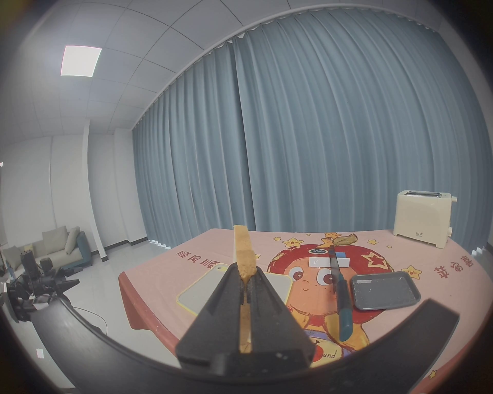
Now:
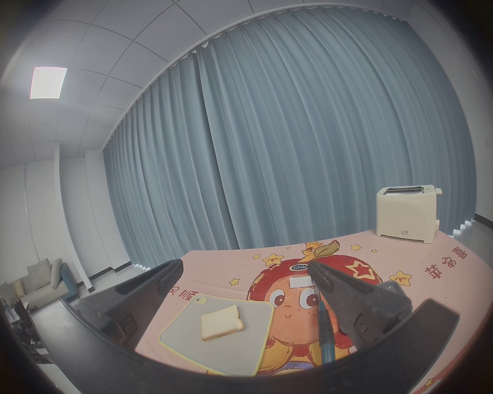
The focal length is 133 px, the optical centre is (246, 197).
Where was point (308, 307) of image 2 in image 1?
[325, 284]
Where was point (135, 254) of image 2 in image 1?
[153, 230]
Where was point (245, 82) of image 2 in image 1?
[280, 76]
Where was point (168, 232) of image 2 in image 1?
[189, 213]
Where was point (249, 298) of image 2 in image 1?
[269, 270]
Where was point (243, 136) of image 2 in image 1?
[273, 127]
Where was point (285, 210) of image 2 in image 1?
[306, 204]
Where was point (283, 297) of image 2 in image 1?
[301, 273]
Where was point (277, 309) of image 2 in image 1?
[295, 282]
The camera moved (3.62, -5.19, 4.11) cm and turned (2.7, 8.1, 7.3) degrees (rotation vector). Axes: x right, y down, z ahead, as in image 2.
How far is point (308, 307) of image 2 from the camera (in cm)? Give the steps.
In image 1: (325, 284)
Lens distortion: too large to triangulate
Depth by eye ~ 23.3 cm
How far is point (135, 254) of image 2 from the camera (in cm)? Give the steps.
In image 1: (153, 230)
Lens distortion: too large to triangulate
Depth by eye ~ 210.5 cm
